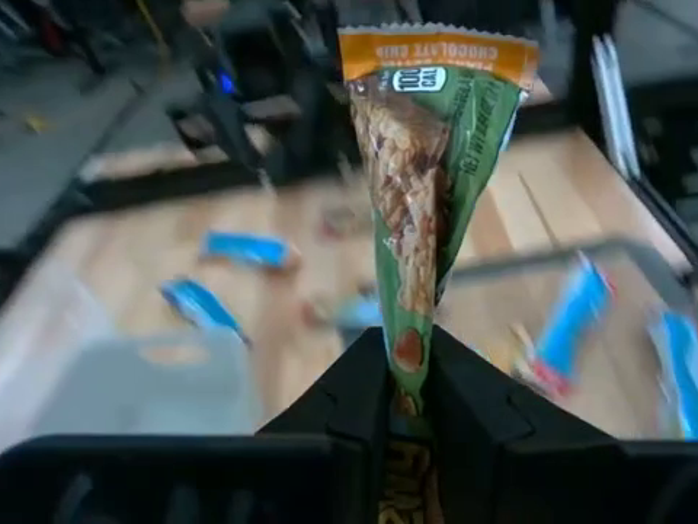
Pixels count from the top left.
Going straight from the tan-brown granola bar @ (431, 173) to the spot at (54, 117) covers 4266 millimeters.
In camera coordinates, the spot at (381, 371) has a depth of 80 millimeters.
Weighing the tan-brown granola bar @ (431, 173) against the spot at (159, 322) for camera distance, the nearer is the tan-brown granola bar @ (431, 173).
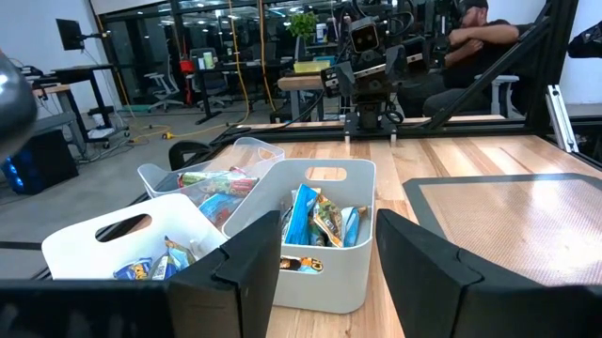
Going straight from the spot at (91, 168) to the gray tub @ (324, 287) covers 3680 millimeters.
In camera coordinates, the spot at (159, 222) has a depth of 350 millimeters.
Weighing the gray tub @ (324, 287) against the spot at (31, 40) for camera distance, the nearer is the gray tub @ (324, 287).
